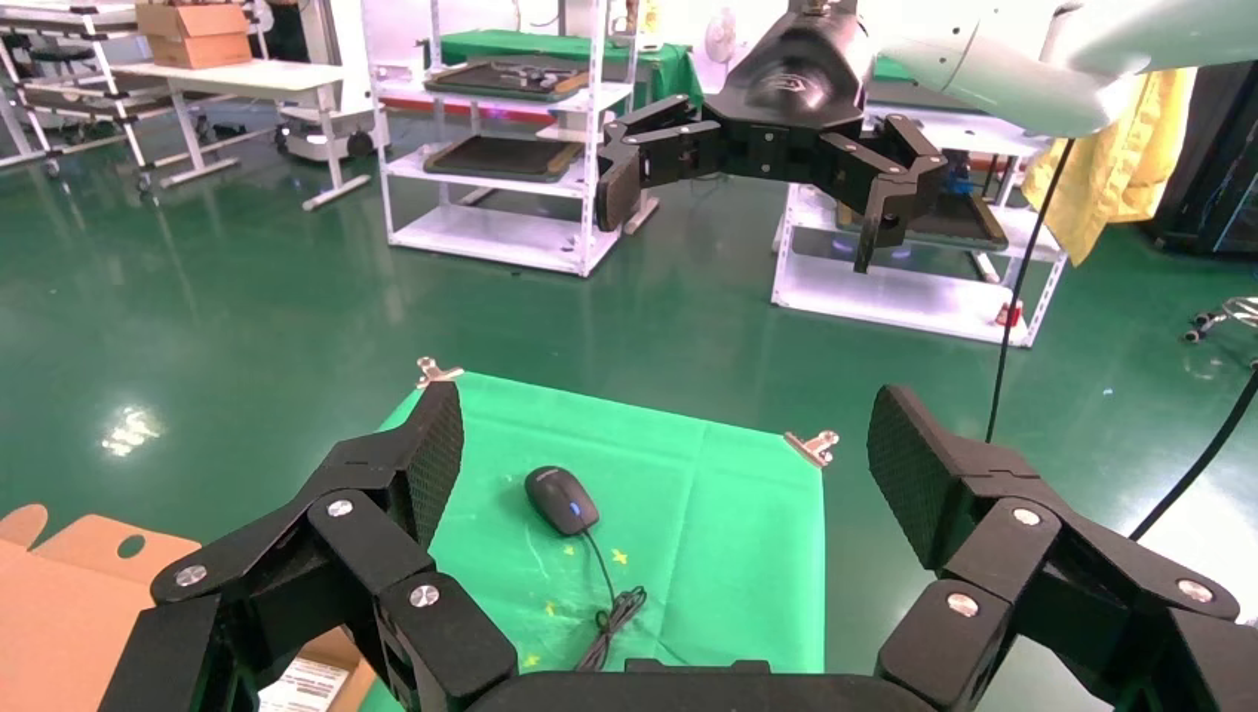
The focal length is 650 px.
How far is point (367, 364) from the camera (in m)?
2.156
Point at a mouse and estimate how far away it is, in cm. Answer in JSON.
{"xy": [561, 500], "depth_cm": 87.2}
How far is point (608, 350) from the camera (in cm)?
230.3
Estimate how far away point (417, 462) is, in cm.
12.7
